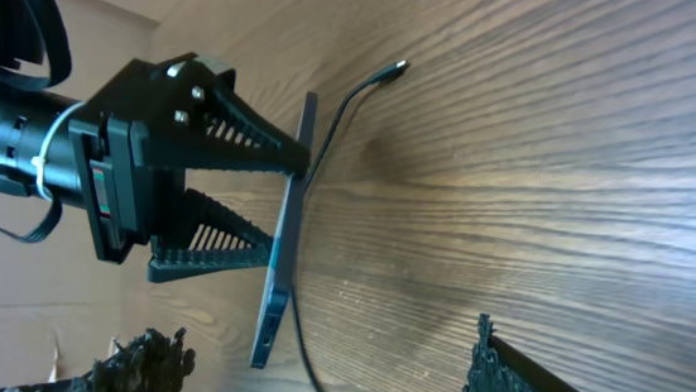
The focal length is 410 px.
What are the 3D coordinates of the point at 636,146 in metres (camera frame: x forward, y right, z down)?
(0.203, 0.139, -0.024)

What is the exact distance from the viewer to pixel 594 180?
0.21 metres

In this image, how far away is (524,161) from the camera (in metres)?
0.24

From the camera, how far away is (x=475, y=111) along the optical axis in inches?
10.64

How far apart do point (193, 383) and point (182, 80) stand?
1.555 feet

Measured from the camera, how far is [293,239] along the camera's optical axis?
7.03 inches

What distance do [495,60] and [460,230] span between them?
11.0 centimetres

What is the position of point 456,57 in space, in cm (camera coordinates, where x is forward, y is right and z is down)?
(28.6, 7.4, -9.5)

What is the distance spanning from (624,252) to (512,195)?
0.06 m

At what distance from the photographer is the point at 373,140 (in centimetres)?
33.6

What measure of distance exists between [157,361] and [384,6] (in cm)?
33.4

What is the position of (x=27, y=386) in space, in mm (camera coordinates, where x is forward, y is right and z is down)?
(709, -588, 348)

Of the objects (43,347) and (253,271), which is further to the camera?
(43,347)

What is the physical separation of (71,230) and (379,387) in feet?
2.48

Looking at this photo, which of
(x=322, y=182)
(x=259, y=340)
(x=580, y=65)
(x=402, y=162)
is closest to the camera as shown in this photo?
(x=259, y=340)

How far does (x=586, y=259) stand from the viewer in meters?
0.21

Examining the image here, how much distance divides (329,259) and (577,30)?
241 mm

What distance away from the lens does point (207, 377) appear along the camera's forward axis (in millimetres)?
502

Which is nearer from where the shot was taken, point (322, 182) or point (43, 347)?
point (322, 182)

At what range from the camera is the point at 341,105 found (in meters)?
0.36

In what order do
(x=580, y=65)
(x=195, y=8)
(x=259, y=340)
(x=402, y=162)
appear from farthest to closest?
(x=195, y=8) → (x=402, y=162) → (x=580, y=65) → (x=259, y=340)

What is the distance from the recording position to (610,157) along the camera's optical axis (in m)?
0.21
